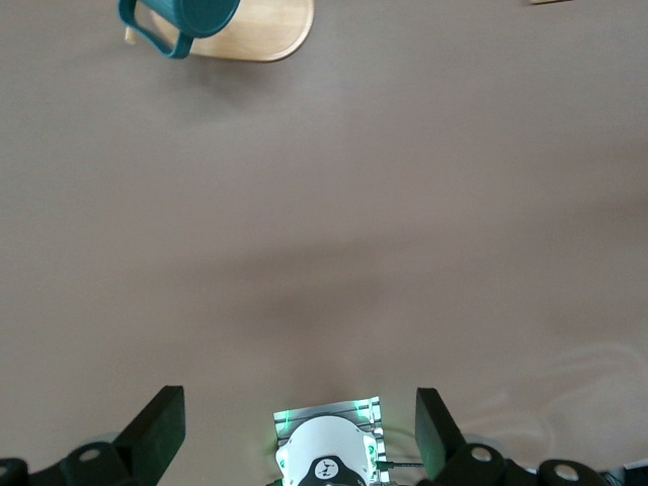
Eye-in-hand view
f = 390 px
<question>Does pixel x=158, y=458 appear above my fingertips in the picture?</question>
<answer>No</answer>
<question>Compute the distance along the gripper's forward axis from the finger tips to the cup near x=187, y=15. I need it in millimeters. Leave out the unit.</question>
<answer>173</answer>
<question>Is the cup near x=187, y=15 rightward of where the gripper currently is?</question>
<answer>No</answer>
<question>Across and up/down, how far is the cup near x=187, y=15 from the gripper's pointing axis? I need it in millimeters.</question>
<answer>left: 103; up: 236</answer>
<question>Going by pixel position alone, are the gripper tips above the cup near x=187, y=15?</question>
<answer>No</answer>
